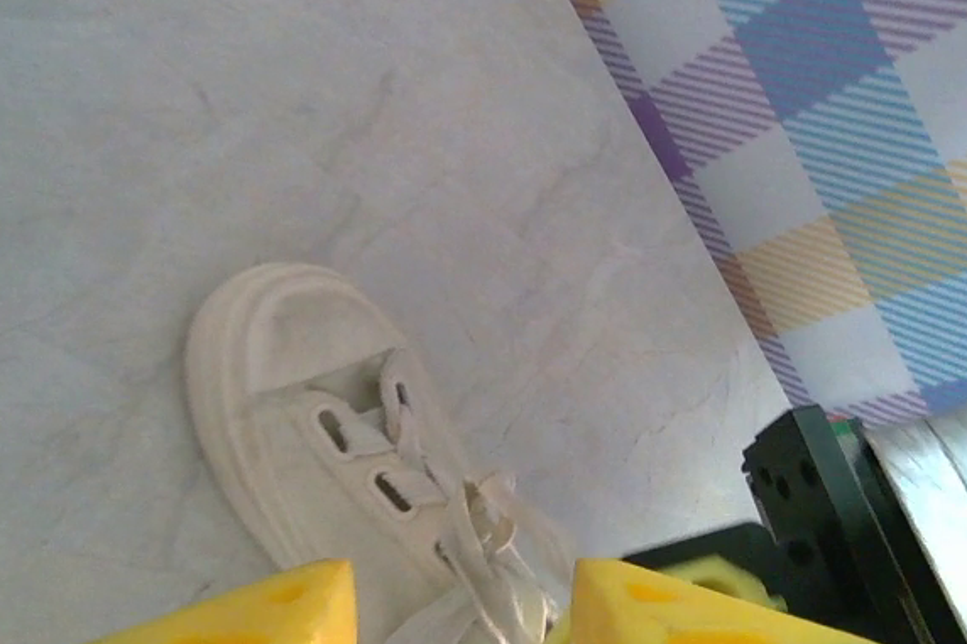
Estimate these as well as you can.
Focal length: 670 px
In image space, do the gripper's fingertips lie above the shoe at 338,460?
no

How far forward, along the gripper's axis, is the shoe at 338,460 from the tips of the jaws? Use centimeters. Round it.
14cm

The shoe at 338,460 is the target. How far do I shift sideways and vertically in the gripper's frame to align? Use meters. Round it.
left: 0.05m and down: 0.08m

